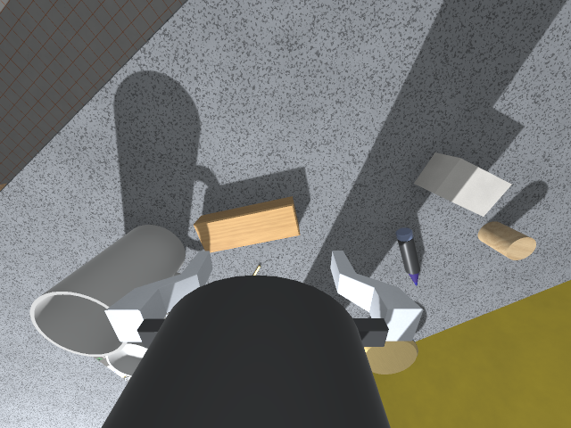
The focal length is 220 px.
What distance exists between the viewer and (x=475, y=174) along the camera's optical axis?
8.06 inches

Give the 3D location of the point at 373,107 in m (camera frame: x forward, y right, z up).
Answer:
(0.216, 0.088, 0.106)

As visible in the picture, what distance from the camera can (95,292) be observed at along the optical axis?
0.170m

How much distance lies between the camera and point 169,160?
237mm

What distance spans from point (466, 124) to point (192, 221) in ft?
1.049

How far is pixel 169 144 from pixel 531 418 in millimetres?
660

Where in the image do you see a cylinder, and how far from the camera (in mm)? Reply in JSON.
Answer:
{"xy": [507, 241], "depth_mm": 238}

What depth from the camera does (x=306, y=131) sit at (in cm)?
22.5

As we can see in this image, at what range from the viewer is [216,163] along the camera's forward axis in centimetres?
23.8

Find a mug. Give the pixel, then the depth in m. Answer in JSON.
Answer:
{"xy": [104, 287], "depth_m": 0.177}

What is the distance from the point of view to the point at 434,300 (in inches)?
12.51

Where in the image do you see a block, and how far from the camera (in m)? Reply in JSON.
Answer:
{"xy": [248, 225], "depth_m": 0.238}

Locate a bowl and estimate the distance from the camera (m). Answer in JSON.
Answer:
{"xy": [128, 358], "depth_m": 0.331}

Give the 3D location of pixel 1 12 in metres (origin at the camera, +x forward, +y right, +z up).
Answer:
(0.714, -0.938, 0.664)

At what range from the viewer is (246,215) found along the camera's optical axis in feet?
0.765

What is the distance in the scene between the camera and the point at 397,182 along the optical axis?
0.808 feet

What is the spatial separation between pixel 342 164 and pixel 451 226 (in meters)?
0.164

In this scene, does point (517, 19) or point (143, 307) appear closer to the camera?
point (143, 307)

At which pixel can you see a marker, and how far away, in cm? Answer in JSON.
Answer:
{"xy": [409, 252], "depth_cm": 26.3}

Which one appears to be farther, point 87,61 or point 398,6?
point 87,61

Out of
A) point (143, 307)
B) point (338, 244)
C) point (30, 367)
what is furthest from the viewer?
point (30, 367)

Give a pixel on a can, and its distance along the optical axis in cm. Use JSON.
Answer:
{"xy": [392, 357], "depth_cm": 31.5}

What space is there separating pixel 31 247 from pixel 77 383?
30.0cm
